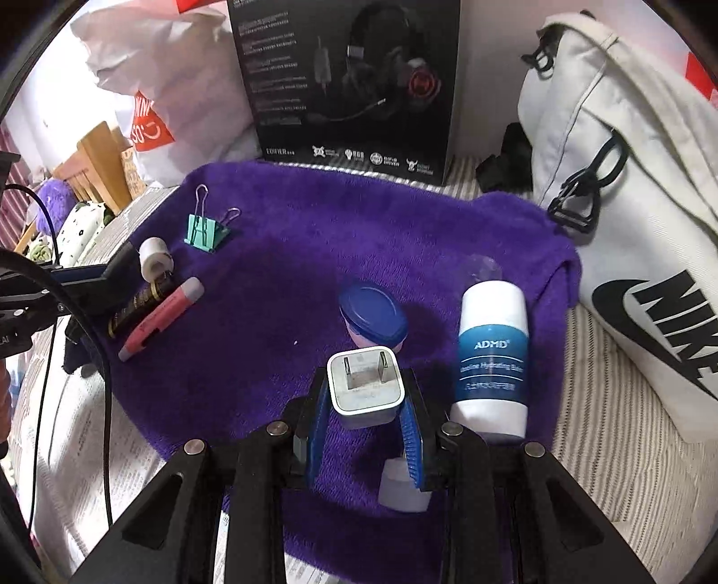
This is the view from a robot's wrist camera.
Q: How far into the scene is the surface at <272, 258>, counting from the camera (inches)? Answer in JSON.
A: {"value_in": 7.4}
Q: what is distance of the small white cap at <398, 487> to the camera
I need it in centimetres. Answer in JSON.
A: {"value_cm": 9.3}
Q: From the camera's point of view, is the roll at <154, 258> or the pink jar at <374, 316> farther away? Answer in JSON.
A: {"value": "roll"}
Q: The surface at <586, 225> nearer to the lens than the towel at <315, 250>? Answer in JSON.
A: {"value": true}
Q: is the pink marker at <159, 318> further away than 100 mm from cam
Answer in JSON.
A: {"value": true}
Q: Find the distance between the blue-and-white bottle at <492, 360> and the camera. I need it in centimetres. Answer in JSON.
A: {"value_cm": 10.7}
